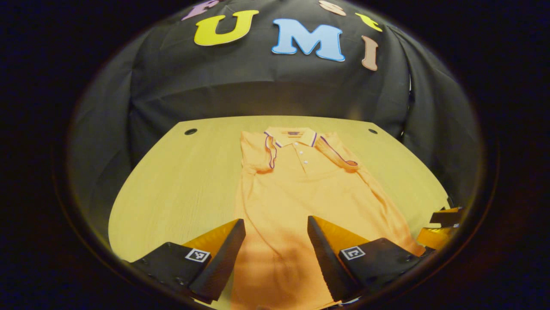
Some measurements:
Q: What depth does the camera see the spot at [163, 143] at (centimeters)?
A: 40.8cm.
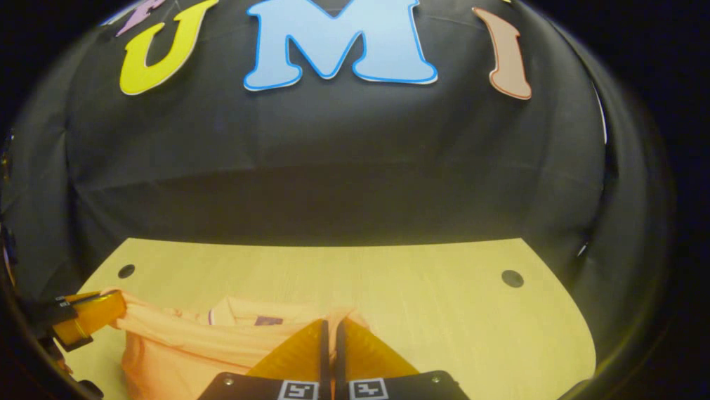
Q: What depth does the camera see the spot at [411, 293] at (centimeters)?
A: 32.0cm.
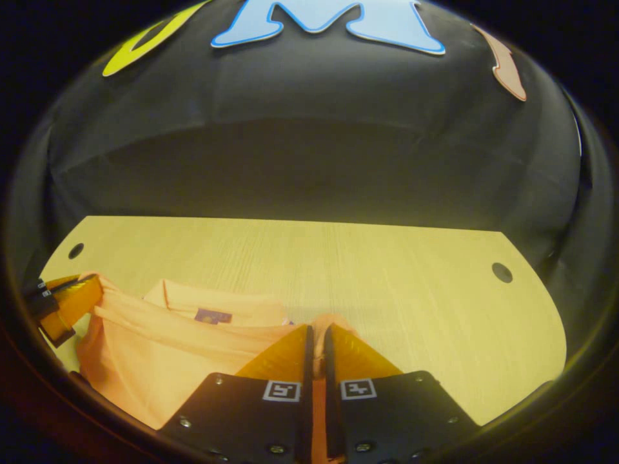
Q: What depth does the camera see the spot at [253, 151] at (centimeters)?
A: 26.9cm.
